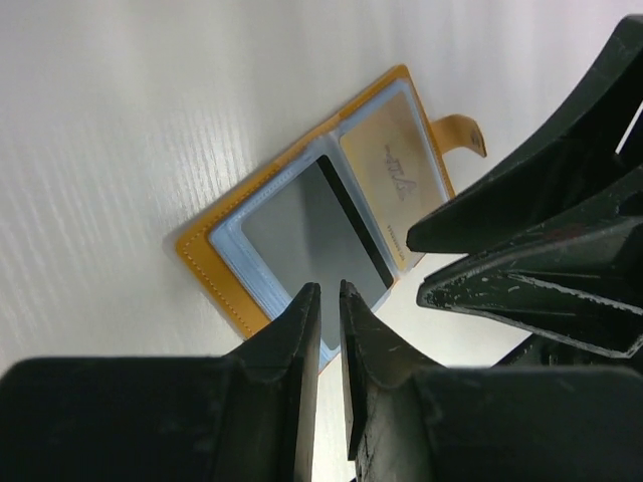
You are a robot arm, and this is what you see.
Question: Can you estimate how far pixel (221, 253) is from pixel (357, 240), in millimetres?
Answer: 73mm

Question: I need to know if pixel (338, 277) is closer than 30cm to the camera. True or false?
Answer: true

